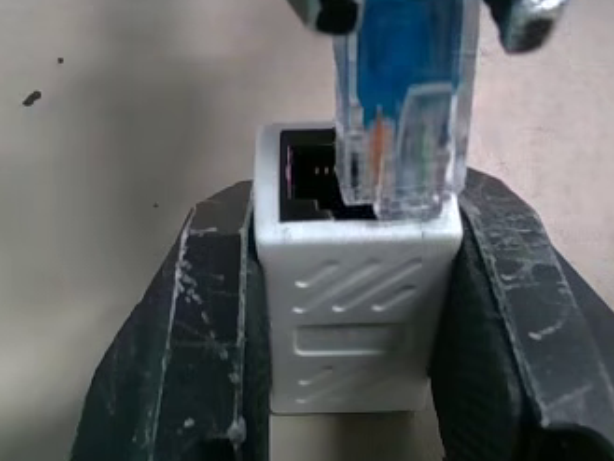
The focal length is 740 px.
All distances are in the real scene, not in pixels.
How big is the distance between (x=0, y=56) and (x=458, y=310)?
0.323 ft

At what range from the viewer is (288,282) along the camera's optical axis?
0.08m

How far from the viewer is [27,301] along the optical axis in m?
0.10

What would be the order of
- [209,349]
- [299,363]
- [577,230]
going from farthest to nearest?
[577,230], [299,363], [209,349]

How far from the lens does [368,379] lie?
88 mm

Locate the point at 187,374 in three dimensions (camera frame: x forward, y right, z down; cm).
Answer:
(6.3, -1.0, 1.2)

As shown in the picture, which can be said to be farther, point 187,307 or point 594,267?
point 594,267

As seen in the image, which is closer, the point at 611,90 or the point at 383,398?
the point at 383,398

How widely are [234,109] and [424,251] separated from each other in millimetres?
58

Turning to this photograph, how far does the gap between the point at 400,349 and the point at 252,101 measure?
0.183ft

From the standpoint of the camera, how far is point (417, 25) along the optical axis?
6.2 cm

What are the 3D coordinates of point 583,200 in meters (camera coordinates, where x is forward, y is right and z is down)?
(0.110, 0.041, -0.005)

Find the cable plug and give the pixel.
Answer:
(407, 133)

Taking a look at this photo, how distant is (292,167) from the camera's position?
0.08 metres

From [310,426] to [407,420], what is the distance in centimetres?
1.2

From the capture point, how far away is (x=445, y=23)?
0.204 feet

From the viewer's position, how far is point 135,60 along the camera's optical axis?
129mm

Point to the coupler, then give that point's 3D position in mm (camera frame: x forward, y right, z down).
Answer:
[351,293], at (78, 5, 6)

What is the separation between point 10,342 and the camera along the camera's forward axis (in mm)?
97
